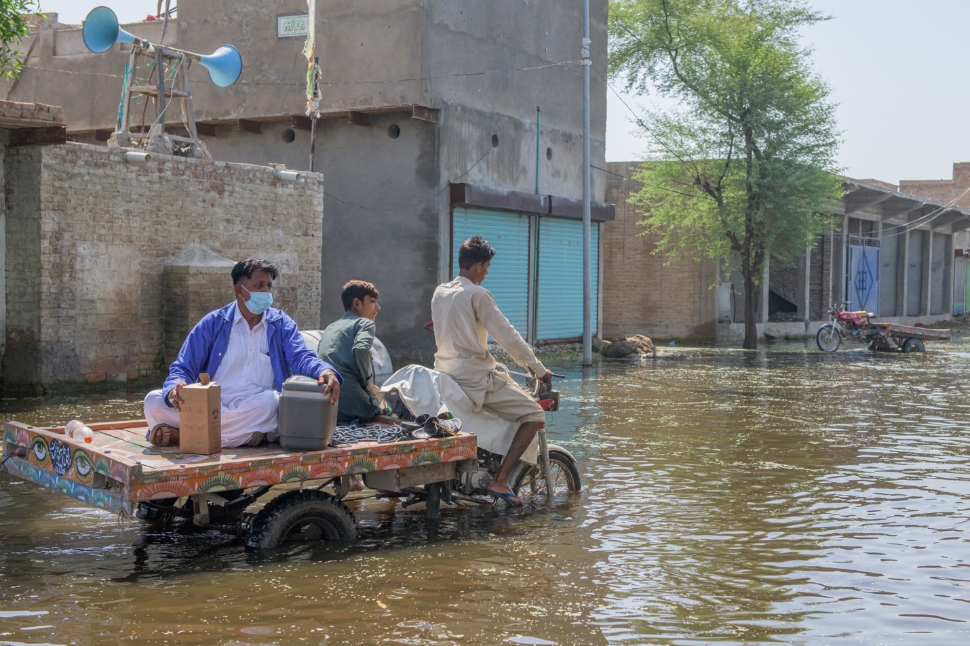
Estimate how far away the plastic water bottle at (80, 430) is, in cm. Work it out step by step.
Opposite edges: (64, 427), (93, 436)
Physical size ≈ 17.5 cm
Apparent size = √((93 - 64)² + (436 - 427)²) = 30 px
Focal length ≈ 1080 px
Depth = focal length × physical size / apparent size = 1080 × 17.5 / 30 = 630.0 cm
